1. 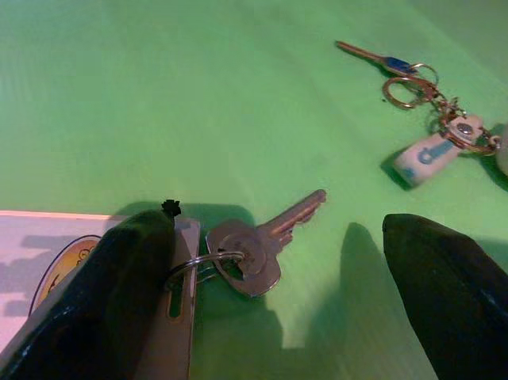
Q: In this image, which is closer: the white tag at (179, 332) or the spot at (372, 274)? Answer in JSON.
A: {"estimate": "white tag at (179, 332)"}
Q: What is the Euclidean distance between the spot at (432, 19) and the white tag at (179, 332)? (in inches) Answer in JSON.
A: {"estimate_in": 9.9}
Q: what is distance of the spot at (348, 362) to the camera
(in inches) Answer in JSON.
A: {"estimate_in": 3.8}
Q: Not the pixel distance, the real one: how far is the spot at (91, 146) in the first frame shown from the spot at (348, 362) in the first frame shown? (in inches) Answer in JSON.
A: {"estimate_in": 4.7}
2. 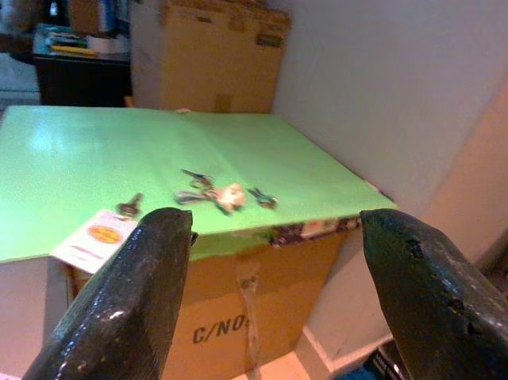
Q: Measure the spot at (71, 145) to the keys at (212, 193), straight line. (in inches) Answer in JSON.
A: {"estimate_in": 10.5}
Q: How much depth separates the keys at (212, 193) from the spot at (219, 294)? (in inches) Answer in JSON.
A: {"estimate_in": 3.7}
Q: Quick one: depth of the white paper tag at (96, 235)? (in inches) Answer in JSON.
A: {"estimate_in": 14.0}
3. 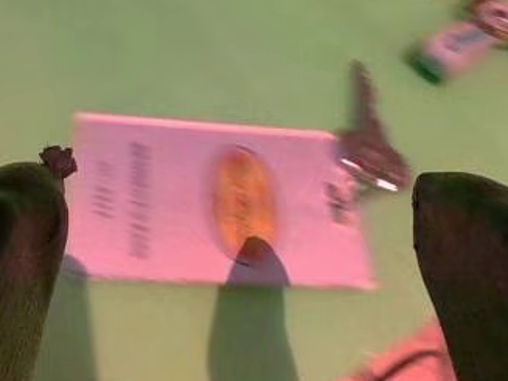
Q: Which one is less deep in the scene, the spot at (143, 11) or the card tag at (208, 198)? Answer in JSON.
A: {"estimate": "card tag at (208, 198)"}
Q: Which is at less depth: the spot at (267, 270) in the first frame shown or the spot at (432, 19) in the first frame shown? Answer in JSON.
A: {"estimate": "spot at (267, 270) in the first frame shown"}
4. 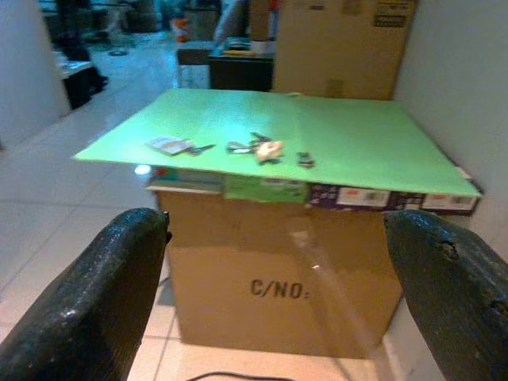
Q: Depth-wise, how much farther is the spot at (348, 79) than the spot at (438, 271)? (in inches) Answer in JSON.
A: {"estimate_in": 30.4}
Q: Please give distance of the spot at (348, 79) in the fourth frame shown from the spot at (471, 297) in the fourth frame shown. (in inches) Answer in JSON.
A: {"estimate_in": 34.1}
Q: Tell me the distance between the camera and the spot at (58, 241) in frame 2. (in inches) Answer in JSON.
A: {"estimate_in": 13.5}
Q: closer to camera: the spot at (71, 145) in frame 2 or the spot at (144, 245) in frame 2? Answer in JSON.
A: {"estimate": "spot at (144, 245) in frame 2"}
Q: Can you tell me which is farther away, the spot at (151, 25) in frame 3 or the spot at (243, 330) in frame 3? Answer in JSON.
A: {"estimate": "spot at (151, 25) in frame 3"}
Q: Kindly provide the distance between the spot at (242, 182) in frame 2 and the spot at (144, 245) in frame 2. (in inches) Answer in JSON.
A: {"estimate_in": 18.2}
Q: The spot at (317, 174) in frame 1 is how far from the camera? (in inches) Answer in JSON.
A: {"estimate_in": 5.2}
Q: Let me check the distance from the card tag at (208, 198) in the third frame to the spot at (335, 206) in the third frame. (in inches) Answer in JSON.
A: {"estimate_in": 1.5}
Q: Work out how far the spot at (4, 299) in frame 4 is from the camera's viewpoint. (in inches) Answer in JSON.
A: {"estimate_in": 36.5}
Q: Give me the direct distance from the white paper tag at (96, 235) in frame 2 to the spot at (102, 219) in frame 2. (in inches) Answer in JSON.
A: {"estimate_in": 1.1}
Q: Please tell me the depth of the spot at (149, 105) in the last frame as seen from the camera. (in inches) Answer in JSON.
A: {"estimate_in": 29.0}
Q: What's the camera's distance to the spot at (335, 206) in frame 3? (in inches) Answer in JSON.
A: {"estimate_in": 7.3}
